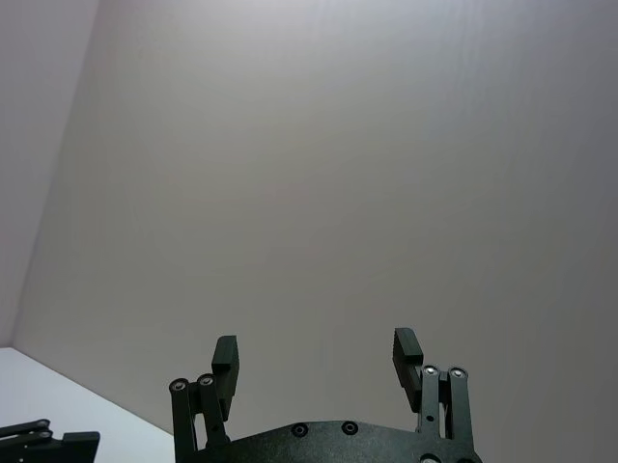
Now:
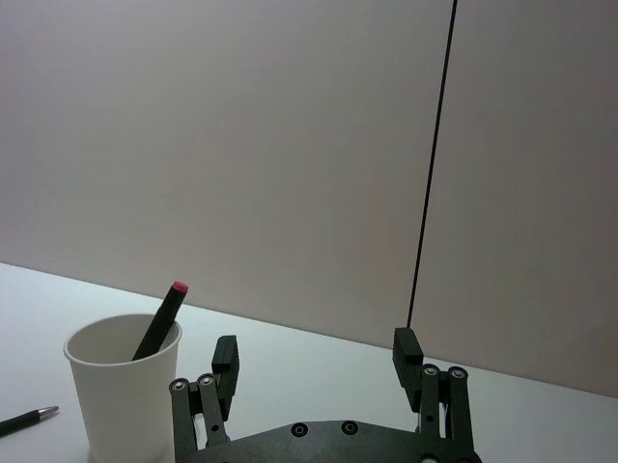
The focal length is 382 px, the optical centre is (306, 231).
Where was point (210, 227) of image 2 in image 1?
[309, 379]
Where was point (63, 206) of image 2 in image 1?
[145, 321]
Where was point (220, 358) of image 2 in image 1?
on the gripper
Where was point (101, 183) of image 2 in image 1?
[193, 303]
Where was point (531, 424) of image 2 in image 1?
out of view
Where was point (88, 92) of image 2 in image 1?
[206, 207]
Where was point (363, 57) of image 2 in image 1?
[539, 201]
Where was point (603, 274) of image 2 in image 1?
out of view
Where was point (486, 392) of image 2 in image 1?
out of view
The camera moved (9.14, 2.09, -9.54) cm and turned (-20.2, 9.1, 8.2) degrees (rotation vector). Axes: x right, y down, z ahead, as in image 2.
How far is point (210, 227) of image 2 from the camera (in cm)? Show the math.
Match in image 1: (309, 379)
Lens distortion: small
Without the rotation = (309, 379) rotated by (20.2, -9.1, -8.2) degrees = (260, 241)
Parallax in x = 260 - 210 = 50 px
Pixels from centre = 260 - 306 = -46 px
Depth = (focal length * move right - pixels from centre * move ahead) / parallax = (382 * 9.14 - (-46) * (-9.54)) / 50 = (3491.48 - 438.84) / 50 = 3052.64 / 50 = 61.1 cm
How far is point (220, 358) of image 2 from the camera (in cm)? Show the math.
Match in image 1: it moves with the camera, so can't triangulate
Estimated depth ≈ 15.1 cm
